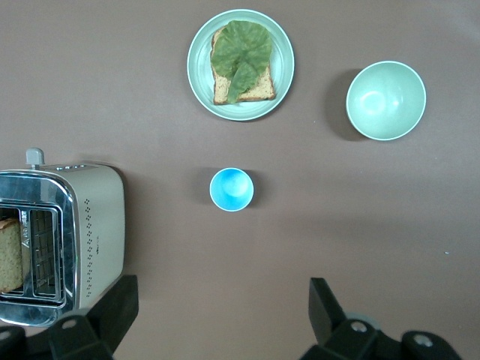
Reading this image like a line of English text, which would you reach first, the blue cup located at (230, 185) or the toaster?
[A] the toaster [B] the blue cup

[A] the toaster

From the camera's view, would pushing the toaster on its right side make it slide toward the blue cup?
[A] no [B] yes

[A] no

